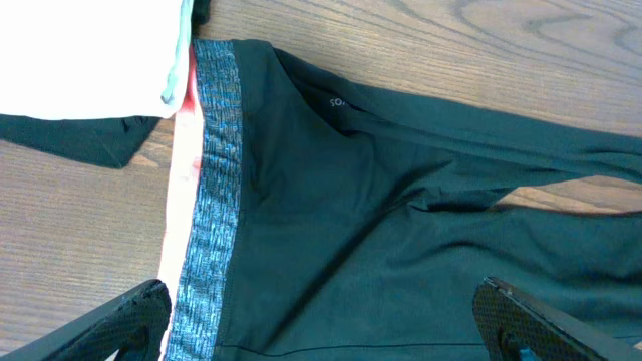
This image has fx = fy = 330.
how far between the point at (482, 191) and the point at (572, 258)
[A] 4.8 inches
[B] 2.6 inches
A
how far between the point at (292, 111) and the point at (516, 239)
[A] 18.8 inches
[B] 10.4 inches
B
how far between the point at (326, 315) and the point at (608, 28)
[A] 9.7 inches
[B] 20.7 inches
B
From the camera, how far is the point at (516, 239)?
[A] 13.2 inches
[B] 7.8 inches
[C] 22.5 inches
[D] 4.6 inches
A
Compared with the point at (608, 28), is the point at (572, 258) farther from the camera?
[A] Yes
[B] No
B
